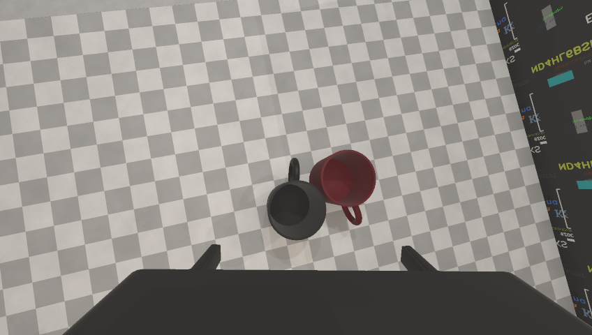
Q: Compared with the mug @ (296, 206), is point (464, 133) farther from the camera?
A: Yes.
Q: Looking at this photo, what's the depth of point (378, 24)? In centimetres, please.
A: 48 cm.
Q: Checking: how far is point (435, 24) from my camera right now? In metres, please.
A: Somewhere near 0.49 m.
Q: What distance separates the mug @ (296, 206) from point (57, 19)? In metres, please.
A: Around 0.51 m.
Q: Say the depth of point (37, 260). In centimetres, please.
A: 36 cm, roughly.
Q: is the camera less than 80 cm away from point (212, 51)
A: Yes.
